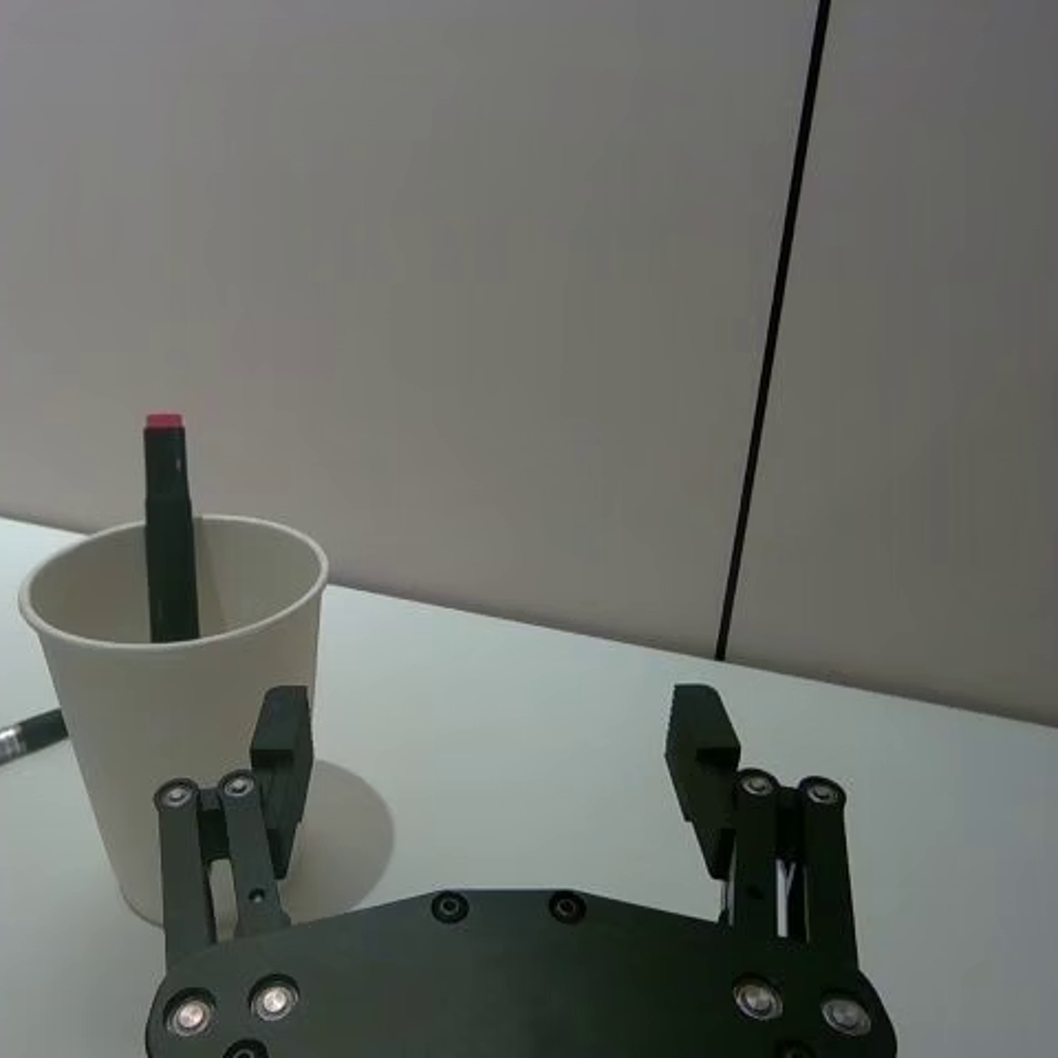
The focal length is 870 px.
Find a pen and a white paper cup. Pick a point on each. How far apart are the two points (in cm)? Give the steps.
Pen: at (170, 545), depth ≈ 27.8 cm
White paper cup: at (155, 710), depth ≈ 22.4 cm
Difference across the image ≈ 4.4 cm
Depth difference = 27.8 − 22.4 = 5.4 cm
Straight-line distance = √(difference across the image² + depth difference²) = √(4.4² + 5.4²) = 7.0 cm
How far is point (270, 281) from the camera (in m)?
0.446
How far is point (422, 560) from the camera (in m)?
0.479
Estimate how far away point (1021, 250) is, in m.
0.324
